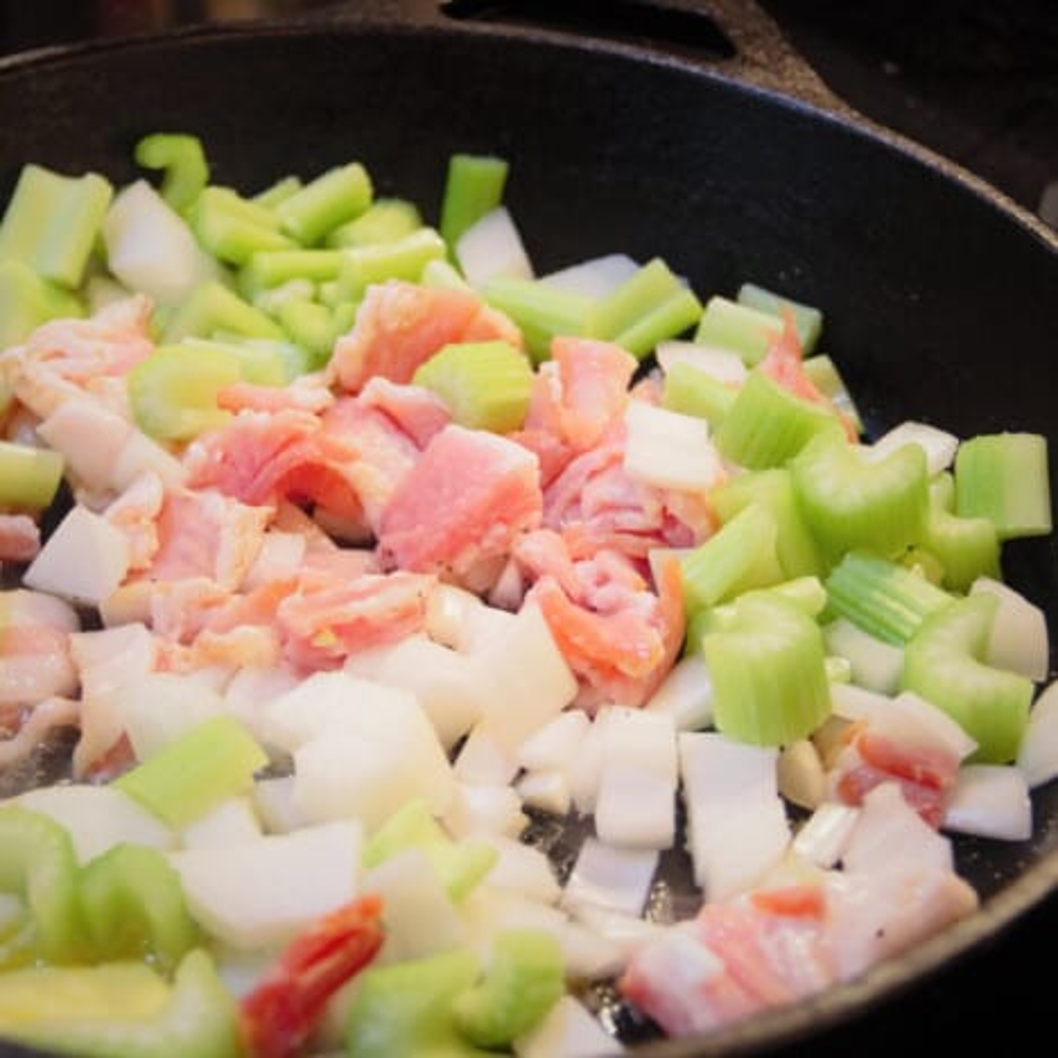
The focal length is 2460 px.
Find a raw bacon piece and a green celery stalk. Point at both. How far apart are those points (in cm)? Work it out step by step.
Raw bacon piece: pixel (410, 331), depth ≈ 47.3 cm
Green celery stalk: pixel (175, 166), depth ≈ 50.5 cm
Difference across the image ≈ 6.2 cm
Depth difference = 50.5 − 47.3 = 3.2 cm
Straight-line distance = √(difference across the image² + depth difference²) = √(6.2² + 3.2²) = 7.0 cm
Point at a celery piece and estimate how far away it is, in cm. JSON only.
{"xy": [968, 677], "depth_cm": 40.6}
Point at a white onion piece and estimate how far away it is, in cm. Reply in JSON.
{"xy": [731, 812], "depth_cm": 40.0}
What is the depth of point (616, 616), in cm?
42.6
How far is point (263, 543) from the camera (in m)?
0.445
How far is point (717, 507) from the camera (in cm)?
44.4
